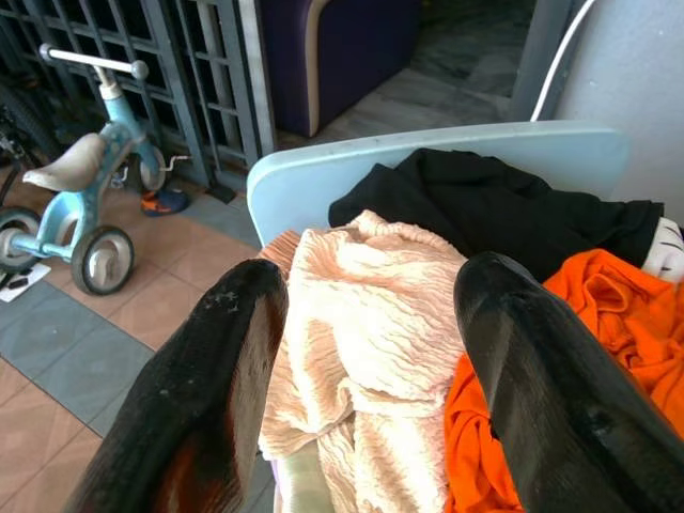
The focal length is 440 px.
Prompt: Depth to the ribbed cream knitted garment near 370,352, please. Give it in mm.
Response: 233 millimeters

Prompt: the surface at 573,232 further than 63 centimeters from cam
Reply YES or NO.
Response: NO

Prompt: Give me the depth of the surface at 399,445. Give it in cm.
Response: 22.1 centimeters

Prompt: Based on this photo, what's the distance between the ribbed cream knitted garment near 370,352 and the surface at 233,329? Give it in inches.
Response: 6.8 inches

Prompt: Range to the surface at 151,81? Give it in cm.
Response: 110.3 centimeters

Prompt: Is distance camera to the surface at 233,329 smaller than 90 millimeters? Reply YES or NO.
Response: YES

